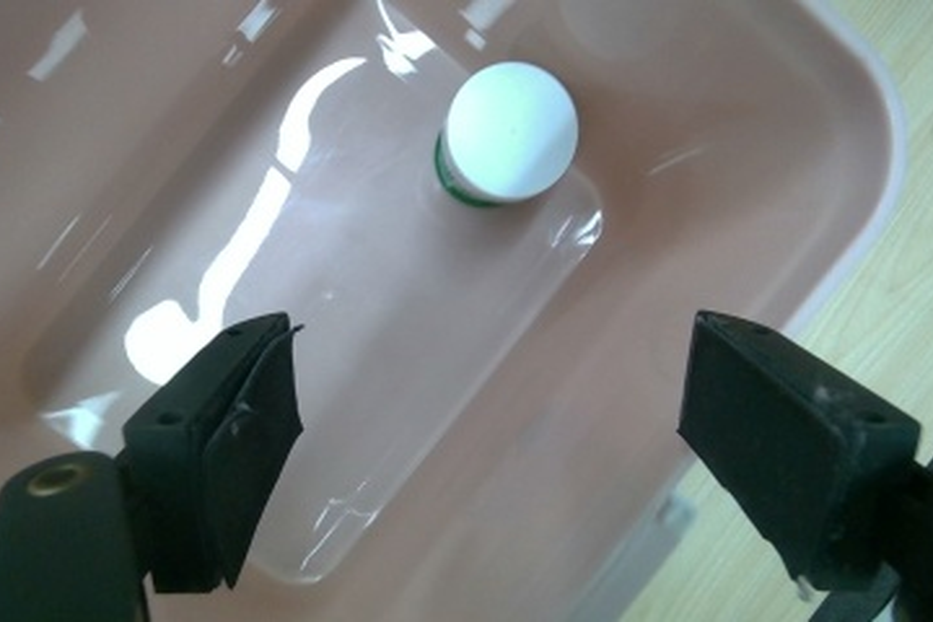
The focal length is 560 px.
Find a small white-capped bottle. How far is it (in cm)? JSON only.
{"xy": [509, 128], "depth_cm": 16.9}
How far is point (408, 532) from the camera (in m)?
0.215
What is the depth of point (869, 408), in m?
0.067
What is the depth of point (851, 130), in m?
0.114
